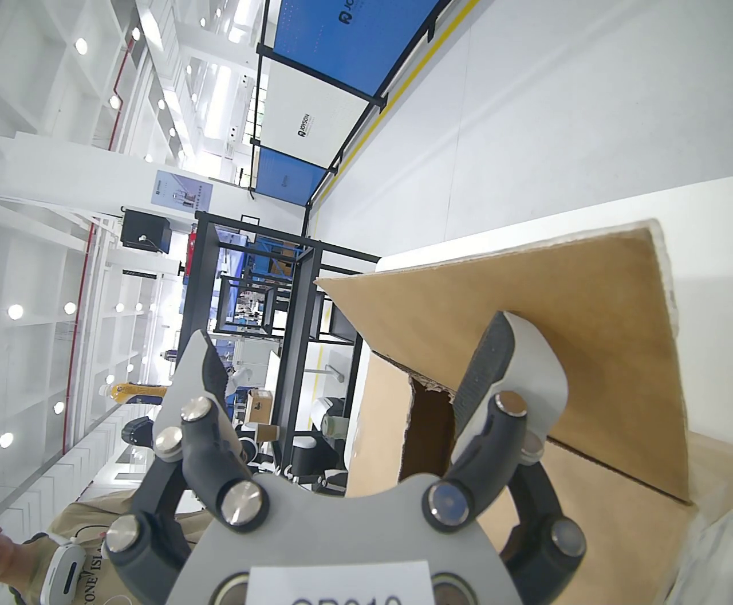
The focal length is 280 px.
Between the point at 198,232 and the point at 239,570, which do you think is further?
the point at 198,232

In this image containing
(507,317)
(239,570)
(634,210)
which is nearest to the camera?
(239,570)

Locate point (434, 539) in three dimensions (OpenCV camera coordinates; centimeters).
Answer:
(1.4, 4.8, 5.2)

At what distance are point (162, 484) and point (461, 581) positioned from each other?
7.3 cm

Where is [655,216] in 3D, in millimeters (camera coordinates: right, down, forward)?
(275, -74, 238)

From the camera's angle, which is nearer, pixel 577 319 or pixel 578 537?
pixel 578 537

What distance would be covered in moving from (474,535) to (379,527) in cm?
1.9

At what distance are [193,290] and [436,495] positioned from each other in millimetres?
823

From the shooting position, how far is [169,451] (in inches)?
2.86

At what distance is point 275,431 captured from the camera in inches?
38.98

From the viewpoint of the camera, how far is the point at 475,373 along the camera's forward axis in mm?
92

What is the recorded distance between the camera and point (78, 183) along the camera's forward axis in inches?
113.17

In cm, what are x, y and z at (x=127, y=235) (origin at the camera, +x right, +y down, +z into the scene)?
(-269.5, -69.6, 308.2)

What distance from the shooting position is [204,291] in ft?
2.735

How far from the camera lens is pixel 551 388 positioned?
7.6cm

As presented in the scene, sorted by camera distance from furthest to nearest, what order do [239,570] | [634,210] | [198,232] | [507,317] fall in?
[198,232], [634,210], [507,317], [239,570]

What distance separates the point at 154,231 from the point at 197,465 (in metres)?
3.986

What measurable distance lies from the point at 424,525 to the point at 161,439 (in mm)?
71

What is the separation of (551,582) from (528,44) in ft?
5.995

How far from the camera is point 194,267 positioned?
0.732 meters

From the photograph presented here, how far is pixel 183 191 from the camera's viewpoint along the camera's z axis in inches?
127.29

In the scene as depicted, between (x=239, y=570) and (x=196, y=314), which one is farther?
(x=196, y=314)

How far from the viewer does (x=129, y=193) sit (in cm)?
305.8
